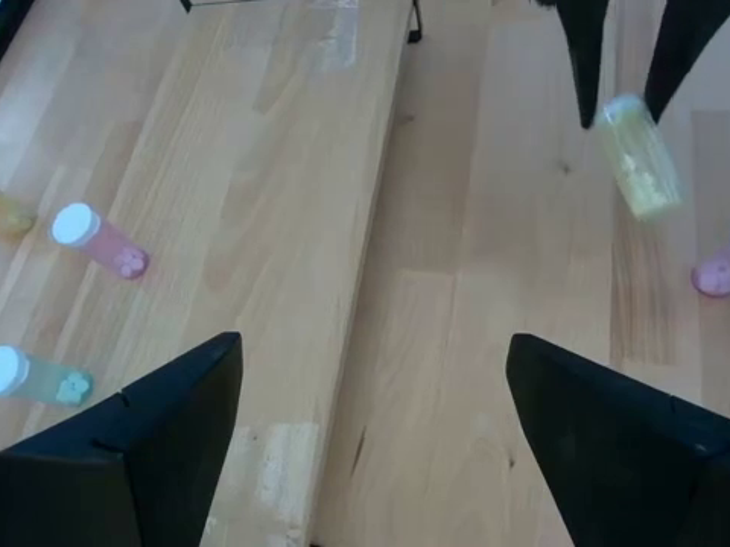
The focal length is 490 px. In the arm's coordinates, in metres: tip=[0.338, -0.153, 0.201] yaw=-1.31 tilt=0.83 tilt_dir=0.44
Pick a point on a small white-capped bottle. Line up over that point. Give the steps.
Small white-capped bottle: at (14, 374)
Going straight down, the gripper lands at: (412, 465)
Offset right in the picture ≈ -0.199 m
Offset up in the picture ≈ 0.038 m
Picture right, in the arm's axes = (cos(yaw), sin(yaw)) = (cos(-1.31), sin(-1.31)) = (0.258, -0.966)
Picture up, in the arm's axes = (-sin(yaw), cos(yaw)) = (0.966, 0.258)
Move = offset right × picture right + offset up × picture up = -0.199 × (0.258, -0.966) + 0.038 × (0.966, 0.258) = (-0.015, 0.202) m
New position = tip + move = (0.338, -0.153) + (-0.015, 0.202) = (0.323, 0.049) m
Length of the move = √((-0.015)² + 0.202²) = 0.203 m
Lined up before moving (within 0.02 m)? 0.203 ≥ 0.02, so no
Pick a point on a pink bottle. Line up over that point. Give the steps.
Pink bottle: at (82, 230)
Going straight down, the gripper lands at: (412, 465)
Offset right in the picture ≈ -0.176 m
Offset up in the picture ≈ 0.120 m
Picture right, in the arm's axes = (cos(yaw), sin(yaw)) = (cos(-1.31), sin(-1.31)) = (0.258, -0.966)
Picture up, in the arm's axes = (-sin(yaw), cos(yaw)) = (0.966, 0.258)
Move = offset right × picture right + offset up × picture up = -0.176 × (0.258, -0.966) + 0.120 × (0.966, 0.258) = (0.071, 0.201) m
New position = tip + move = (0.338, -0.153) + (0.071, 0.201) = (0.409, 0.048) m
Length of the move = √(0.071² + 0.201²) = 0.213 m
Lined up before moving (within 0.02 m)? 0.213 ≥ 0.02, so no
